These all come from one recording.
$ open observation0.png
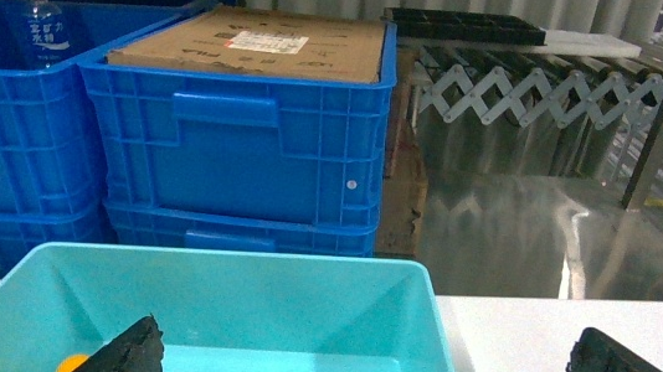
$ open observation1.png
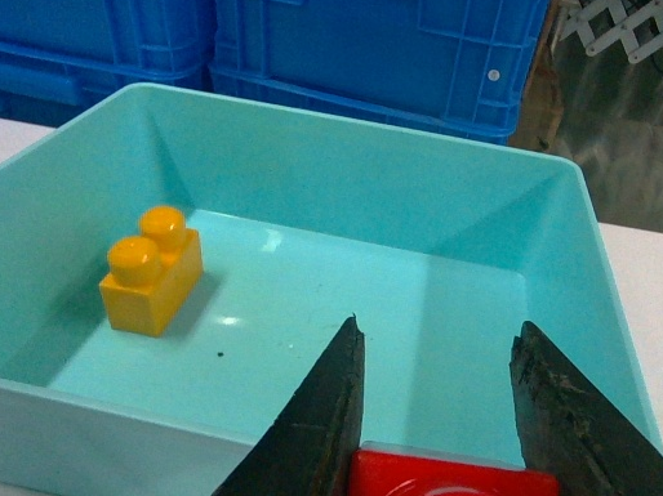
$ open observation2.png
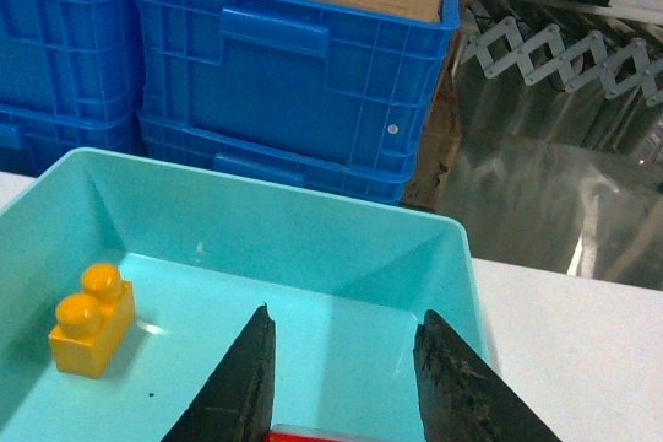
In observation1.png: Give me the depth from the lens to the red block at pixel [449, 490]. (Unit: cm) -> 7.2 cm.
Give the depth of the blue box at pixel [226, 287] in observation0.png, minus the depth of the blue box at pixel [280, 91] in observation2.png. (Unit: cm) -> -8.3 cm.
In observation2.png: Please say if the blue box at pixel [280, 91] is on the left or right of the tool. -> Left.
